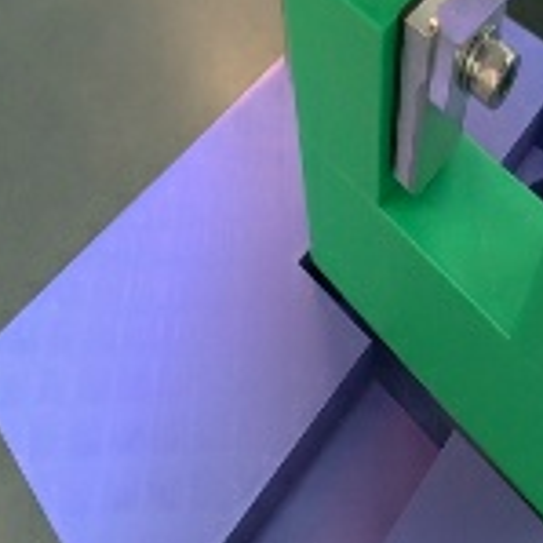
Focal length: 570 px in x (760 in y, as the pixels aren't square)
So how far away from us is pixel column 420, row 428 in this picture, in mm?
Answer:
195 mm.
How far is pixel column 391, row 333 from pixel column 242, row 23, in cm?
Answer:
21.3 cm.
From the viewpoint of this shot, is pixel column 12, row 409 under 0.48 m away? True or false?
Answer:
True.
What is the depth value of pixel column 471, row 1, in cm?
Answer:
10.4 cm.
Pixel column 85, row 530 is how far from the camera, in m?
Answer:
0.177 m.
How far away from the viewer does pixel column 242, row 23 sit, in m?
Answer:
0.339 m.
